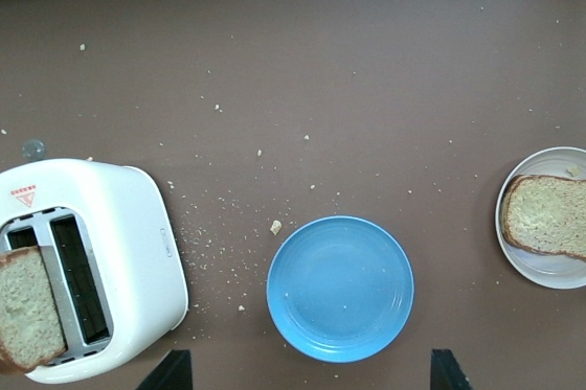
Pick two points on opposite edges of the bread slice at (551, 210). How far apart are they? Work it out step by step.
Physical size: about 10.7 cm
Opposite edges: (546, 253), (556, 176)
Apparent size = sqrt((556 - 546)^2 + (253 - 176)^2) = 78 px
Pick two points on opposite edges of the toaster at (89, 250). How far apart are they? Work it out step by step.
Physical size: about 21.2 cm
Opposite edges: (70, 159), (114, 367)
Apparent size = sqrt((114 - 70)^2 + (367 - 159)^2) = 213 px
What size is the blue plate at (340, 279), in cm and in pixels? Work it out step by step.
Physical size: about 19.6 cm
Opposite edges: (340, 216), (340, 362)
Apparent size = 362 - 216 = 146 px
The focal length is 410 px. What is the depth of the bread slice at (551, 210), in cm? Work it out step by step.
Depth = focal length * physical size / apparent size = 410 * 10.7 / 78 = 56.2 cm
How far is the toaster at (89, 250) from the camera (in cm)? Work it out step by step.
Depth = focal length * physical size / apparent size = 410 * 21.2 / 213 = 40.8 cm
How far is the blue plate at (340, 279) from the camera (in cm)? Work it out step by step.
Depth = focal length * physical size / apparent size = 410 * 19.6 / 146 = 55.0 cm
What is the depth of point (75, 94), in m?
0.551
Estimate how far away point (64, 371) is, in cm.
39.0
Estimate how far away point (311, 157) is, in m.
0.567
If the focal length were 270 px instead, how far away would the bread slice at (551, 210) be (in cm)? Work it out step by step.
Depth = focal length * physical size / apparent size = 270 * 10.7 / 78 = 37.0 cm
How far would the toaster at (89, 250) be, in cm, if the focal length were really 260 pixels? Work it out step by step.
Depth = focal length * physical size / apparent size = 260 * 21.2 / 213 = 25.9 cm
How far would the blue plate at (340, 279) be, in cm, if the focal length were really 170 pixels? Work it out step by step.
Depth = focal length * physical size / apparent size = 170 * 19.6 / 146 = 22.8 cm
